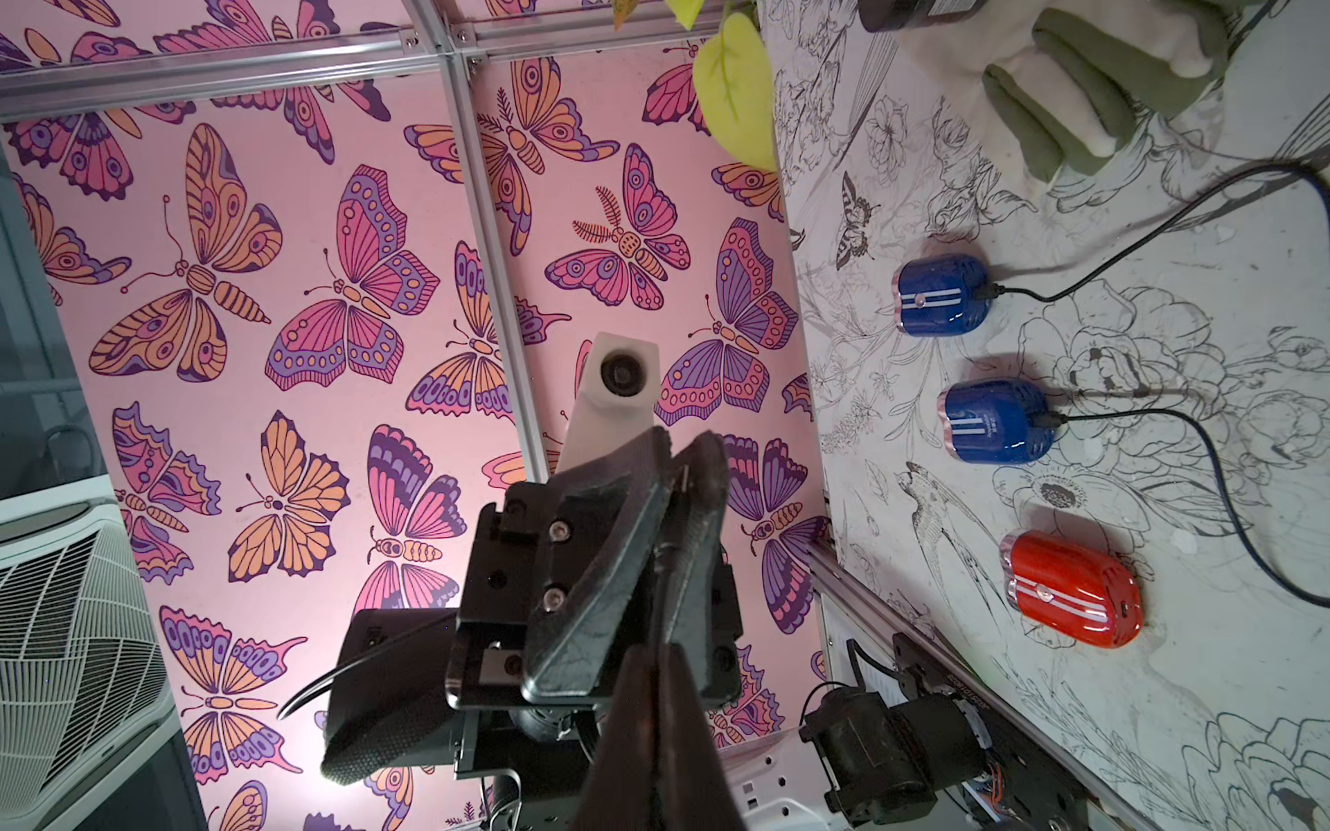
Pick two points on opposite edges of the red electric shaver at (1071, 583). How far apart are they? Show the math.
Real size ≈ 5.3 cm
Edge pixels: (1056, 630), (1084, 546)
Size in pixels = √((1084 − 1056)² + (630 − 546)²) = 89 px
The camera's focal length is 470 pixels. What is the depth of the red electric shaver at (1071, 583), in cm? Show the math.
Distance = focal length × real size ÷ size in pixels = 470 × 5.3 ÷ 89 = 28.0 cm
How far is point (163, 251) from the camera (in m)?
0.601
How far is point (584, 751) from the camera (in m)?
0.242
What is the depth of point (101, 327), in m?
0.603
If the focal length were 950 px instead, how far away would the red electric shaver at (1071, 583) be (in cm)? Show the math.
Distance = focal length × real size ÷ size in pixels = 950 × 5.3 ÷ 89 = 56.6 cm
